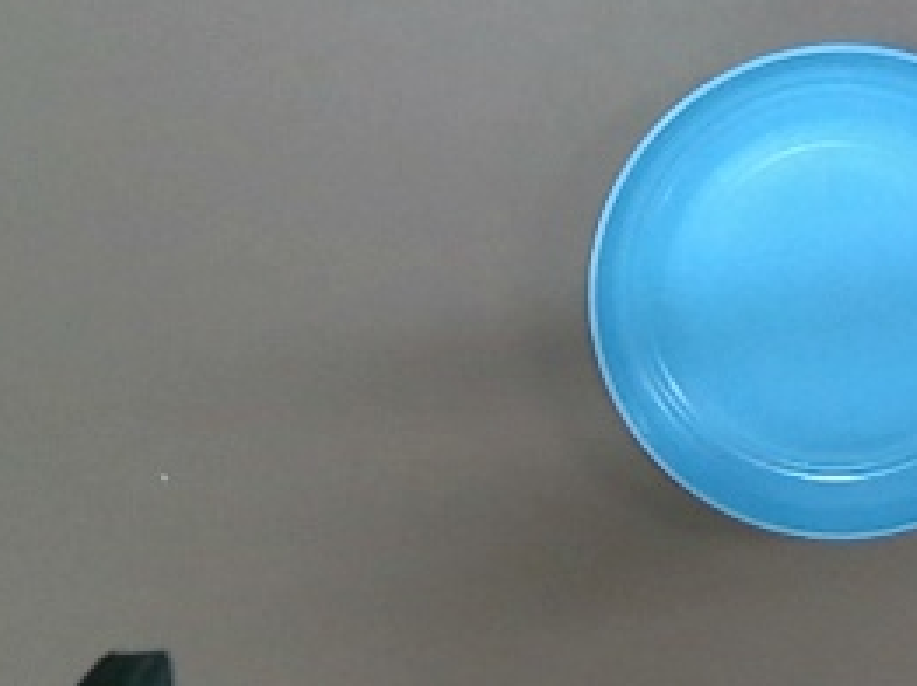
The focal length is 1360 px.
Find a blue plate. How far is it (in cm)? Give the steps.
Pixel: (845, 243)
Endpoints: (841, 47), (841, 537)
Apparent size = 537 − 47 = 490 px
True size ≈ 19.6 cm
Distance = focal length × true size / apparent size = 1360 × 19.6 / 490 = 54.4 cm
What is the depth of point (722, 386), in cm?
55.3
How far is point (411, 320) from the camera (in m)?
0.564
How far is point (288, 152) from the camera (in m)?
0.559
